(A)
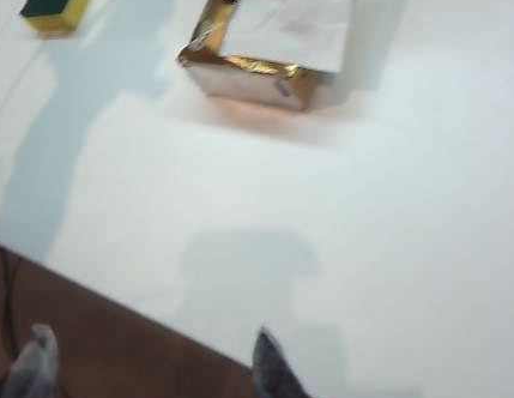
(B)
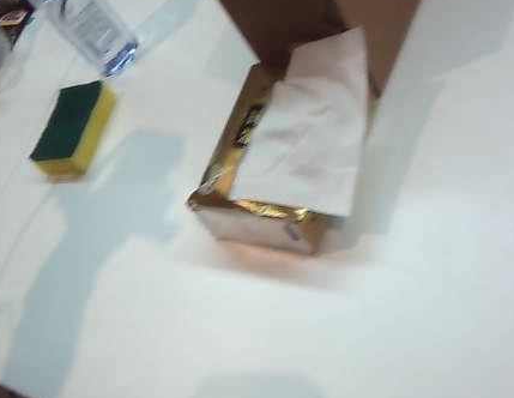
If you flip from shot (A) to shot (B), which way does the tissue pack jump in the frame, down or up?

down

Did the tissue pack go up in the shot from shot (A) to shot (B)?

no

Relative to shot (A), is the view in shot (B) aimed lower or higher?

higher

